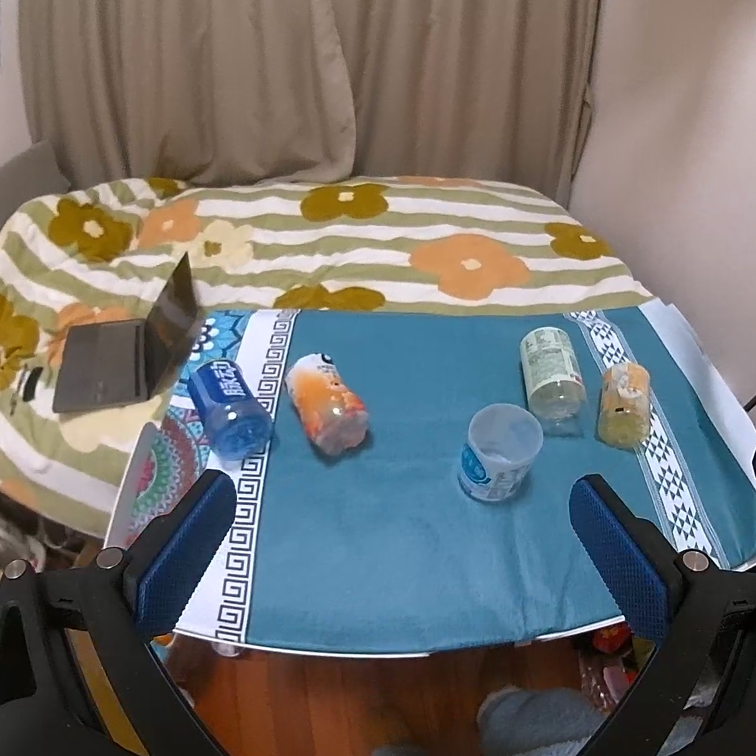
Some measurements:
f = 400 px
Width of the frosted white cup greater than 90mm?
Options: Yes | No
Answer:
No
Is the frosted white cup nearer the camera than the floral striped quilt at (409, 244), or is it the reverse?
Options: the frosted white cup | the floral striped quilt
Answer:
the frosted white cup
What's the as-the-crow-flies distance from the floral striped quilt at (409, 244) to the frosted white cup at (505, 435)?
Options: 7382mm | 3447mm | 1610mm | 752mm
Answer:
752mm
